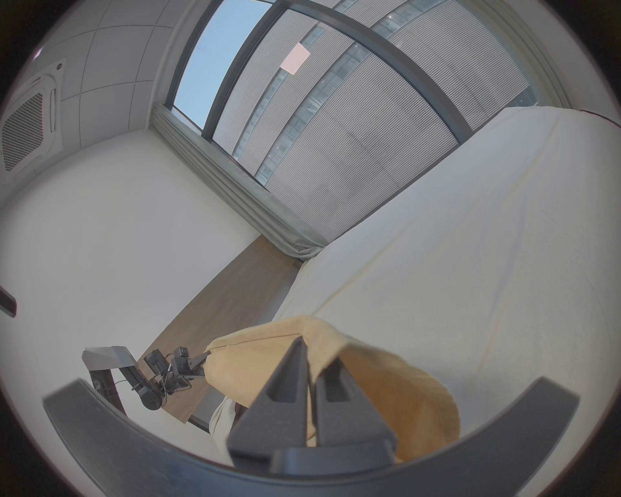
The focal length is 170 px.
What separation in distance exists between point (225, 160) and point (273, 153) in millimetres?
421

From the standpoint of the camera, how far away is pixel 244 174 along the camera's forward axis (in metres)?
1.27

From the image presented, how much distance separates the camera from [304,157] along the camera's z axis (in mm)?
1172

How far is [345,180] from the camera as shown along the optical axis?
1173 millimetres

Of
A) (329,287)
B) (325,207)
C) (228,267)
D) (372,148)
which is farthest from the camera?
(325,207)

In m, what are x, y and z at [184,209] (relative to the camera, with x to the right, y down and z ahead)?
(-1.050, -0.336, 1.186)

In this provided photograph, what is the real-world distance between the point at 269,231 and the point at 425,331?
1.29 metres

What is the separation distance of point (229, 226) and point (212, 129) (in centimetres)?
95.9

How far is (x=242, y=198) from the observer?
132.4cm

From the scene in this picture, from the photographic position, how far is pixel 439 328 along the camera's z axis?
25.6 cm

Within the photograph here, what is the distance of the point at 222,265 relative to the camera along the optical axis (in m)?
1.15

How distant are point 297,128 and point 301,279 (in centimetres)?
111.8

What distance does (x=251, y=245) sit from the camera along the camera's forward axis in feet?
4.42

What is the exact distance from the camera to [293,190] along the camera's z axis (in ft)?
4.43

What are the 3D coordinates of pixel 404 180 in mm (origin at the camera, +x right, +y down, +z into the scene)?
(661, -480, 1025)

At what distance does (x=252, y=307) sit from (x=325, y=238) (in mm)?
831

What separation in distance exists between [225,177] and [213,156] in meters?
0.22

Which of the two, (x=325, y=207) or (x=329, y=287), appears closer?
(x=329, y=287)

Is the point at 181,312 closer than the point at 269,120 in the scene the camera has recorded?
Yes

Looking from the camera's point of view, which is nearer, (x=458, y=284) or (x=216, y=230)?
(x=458, y=284)

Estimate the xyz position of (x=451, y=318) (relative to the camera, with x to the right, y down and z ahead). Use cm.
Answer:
(27.1, 13.2, 24.9)

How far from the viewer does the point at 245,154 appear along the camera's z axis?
1.30 m

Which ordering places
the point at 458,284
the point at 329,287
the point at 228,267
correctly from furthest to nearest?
the point at 228,267 > the point at 329,287 > the point at 458,284
